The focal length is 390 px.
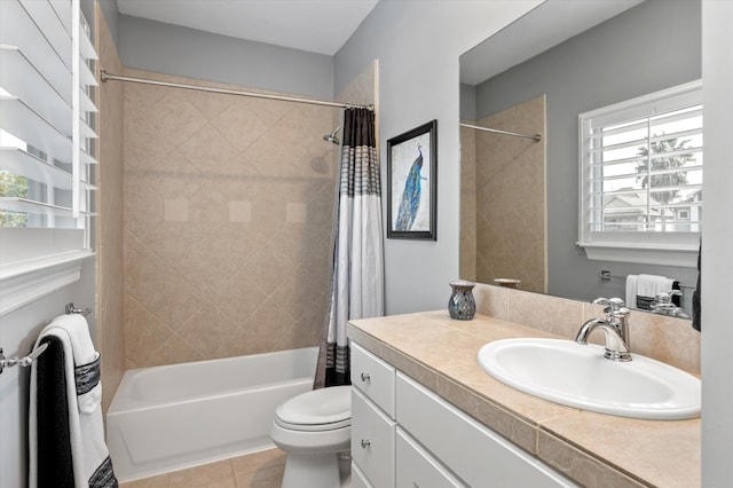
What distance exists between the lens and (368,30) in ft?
8.40

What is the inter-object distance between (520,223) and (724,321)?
1158 mm

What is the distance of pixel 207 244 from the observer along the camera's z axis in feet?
9.25

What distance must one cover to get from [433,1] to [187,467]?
9.00ft

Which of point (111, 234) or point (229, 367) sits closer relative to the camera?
point (111, 234)

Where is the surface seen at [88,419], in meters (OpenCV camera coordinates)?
(-0.83, 0.52, 1.16)

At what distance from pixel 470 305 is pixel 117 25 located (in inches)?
108

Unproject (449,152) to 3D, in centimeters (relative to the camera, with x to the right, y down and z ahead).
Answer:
(38, -42, 179)

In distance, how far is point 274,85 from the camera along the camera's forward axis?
303 cm

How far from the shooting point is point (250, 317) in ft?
9.63

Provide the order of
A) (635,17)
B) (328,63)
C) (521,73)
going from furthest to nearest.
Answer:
(328,63) → (521,73) → (635,17)

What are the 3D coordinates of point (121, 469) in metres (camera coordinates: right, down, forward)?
(-1.27, 1.17, 2.02)

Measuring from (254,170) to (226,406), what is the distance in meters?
1.65

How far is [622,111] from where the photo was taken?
1108mm

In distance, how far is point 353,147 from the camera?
94.3 inches

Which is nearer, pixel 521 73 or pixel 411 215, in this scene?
pixel 521 73

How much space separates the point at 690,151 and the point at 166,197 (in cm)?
280

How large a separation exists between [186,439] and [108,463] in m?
1.01

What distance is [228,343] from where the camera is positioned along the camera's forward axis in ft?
9.43

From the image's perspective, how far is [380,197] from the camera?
241 cm

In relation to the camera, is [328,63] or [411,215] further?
[328,63]

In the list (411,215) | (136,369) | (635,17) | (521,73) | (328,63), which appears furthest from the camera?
(328,63)

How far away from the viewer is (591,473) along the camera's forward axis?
0.60 metres
